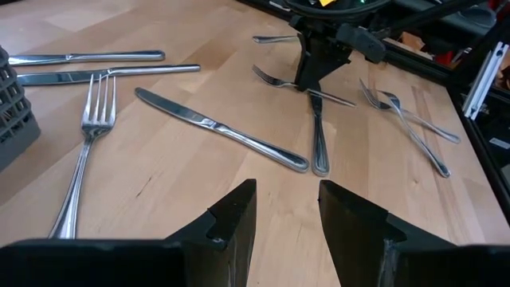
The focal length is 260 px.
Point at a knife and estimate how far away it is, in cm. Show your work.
Position in the image: (292, 160)
Endpoints: (135, 90), (307, 167)
Size in the image = sqrt((307 - 135)**2 + (167 - 90)**2) = 188 px
Physical size ~ 21.5 cm
Depth = focal length * physical size / size in the image = 260 * 21.5 / 188 = 29.7 cm
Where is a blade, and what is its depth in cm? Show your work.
Position in the image: (183, 112)
Endpoints: (134, 91), (213, 127)
Size in the image = sqrt((213 - 134)**2 + (127 - 91)**2) = 87 px
Physical size ~ 10.2 cm
Depth = focal length * physical size / size in the image = 260 * 10.2 / 87 = 30.5 cm
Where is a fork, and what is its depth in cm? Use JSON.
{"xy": [96, 126], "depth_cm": 24.8}
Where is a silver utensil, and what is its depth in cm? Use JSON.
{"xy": [381, 106], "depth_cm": 42.4}
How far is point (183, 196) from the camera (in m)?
0.23
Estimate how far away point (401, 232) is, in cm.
6.2
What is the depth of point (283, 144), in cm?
30.2
